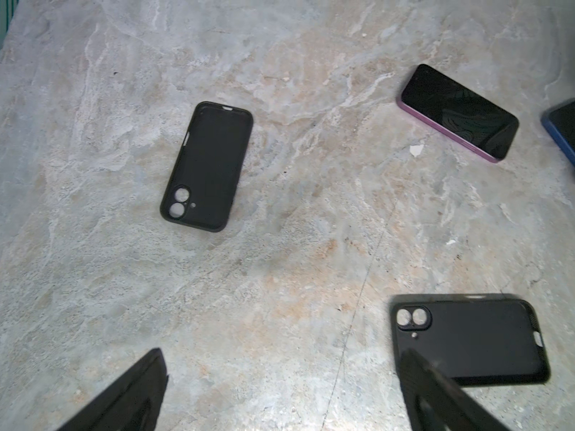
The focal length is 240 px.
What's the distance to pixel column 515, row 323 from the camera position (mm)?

257 millimeters or so.

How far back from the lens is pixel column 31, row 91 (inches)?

Somewhere near 12.1 inches.

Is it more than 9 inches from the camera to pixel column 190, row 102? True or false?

True.

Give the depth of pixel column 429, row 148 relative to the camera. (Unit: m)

About 0.312 meters from the camera.

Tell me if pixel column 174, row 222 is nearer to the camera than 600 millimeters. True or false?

True.

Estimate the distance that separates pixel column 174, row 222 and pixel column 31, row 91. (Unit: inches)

I get 10.5 inches.

